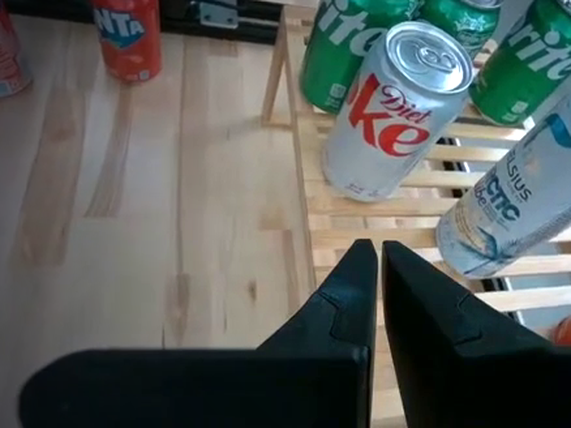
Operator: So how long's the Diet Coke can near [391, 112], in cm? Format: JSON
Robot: {"result_cm": 12.7}
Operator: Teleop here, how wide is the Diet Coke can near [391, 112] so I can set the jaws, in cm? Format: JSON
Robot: {"result_cm": 6.0}
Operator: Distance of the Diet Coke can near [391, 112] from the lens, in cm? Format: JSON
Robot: {"result_cm": 23.5}
